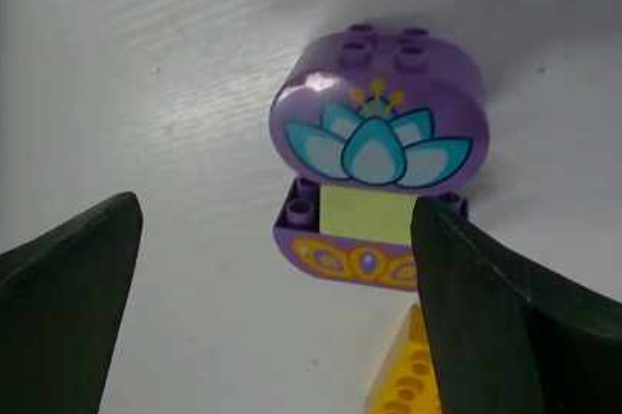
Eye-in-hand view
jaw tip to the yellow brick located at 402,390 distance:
129 millimetres
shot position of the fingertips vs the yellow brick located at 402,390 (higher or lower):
higher
